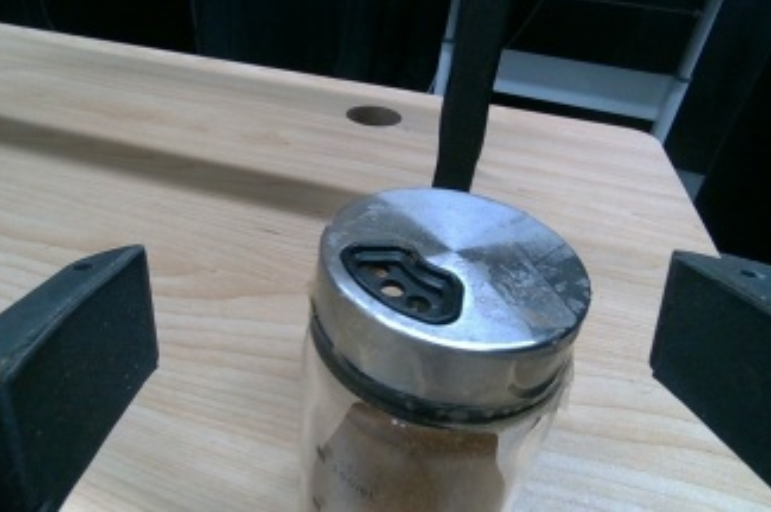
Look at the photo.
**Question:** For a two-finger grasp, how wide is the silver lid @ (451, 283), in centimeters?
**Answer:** 4.8 centimeters

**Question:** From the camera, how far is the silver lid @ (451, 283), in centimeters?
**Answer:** 9.6 centimeters

